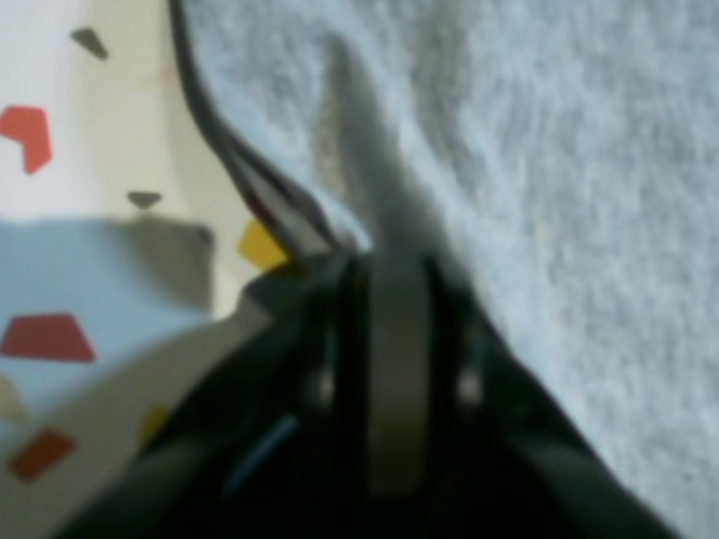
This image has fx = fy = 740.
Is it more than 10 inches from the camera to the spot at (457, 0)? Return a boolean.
False

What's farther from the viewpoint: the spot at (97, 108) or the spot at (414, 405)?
The spot at (97, 108).

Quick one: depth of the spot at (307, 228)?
5.1 inches.

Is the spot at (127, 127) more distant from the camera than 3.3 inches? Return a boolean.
True

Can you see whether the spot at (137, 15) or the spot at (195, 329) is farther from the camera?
The spot at (137, 15).

